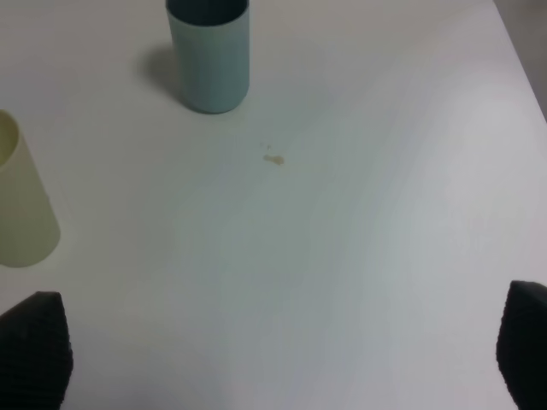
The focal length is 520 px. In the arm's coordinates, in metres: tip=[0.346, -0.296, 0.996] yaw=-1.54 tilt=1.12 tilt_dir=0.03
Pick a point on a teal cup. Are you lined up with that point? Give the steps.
Teal cup: at (208, 52)
Going straight down, the gripper lands: below the image
Error right in the image ~ -0.047 m
Error up in the image ~ 0.323 m
Image right, in the arm's axes = (cos(yaw), sin(yaw)) = (cos(-1.54), sin(-1.54)) = (0.031, -1.000)
Image up, in the arm's axes = (-sin(yaw), cos(yaw)) = (1.000, 0.031)
Move = error right * image right + error up * image up = -0.047 * (0.031, -1.000) + 0.323 * (1.000, 0.031) = (0.322, 0.057) m
Target = tip + move = (0.346, -0.296) + (0.322, 0.057) = (0.668, -0.239) m
Distance to move = sqrt(0.322**2 + 0.057**2) = 0.327 m
Lined up (within 0.02 m)? 0.327 >= 0.02, so no
